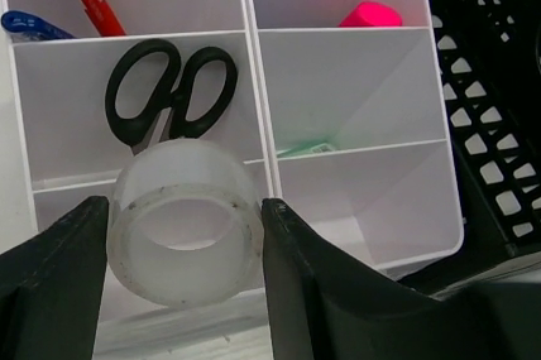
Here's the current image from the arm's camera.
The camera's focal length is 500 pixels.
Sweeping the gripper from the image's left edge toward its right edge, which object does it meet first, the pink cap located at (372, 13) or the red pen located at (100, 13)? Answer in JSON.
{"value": "the red pen"}
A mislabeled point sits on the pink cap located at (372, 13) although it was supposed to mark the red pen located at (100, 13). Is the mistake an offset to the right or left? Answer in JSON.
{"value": "right"}
